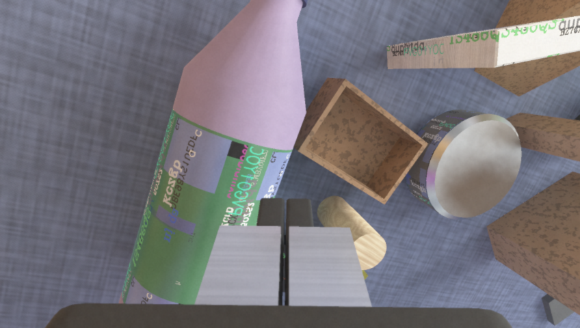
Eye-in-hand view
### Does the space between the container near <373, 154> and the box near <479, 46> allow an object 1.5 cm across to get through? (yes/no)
yes

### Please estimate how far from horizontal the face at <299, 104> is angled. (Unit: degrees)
55

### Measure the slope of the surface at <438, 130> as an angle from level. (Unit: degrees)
90

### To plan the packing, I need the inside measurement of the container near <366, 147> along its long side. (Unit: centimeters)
7.3

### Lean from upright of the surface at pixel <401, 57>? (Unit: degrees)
0

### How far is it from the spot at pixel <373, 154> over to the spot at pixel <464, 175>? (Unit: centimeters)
6.7

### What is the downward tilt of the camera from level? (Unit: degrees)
68

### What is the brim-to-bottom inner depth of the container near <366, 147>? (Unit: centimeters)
2.7

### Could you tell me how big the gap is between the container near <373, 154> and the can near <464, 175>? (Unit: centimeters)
0.8

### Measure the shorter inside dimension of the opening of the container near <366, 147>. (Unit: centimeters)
4.7

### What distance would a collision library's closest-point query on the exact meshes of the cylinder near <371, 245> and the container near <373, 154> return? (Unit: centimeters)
1.6

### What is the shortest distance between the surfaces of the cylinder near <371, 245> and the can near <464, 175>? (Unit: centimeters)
5.3

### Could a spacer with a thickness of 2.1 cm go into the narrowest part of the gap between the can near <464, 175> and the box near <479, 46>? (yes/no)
yes

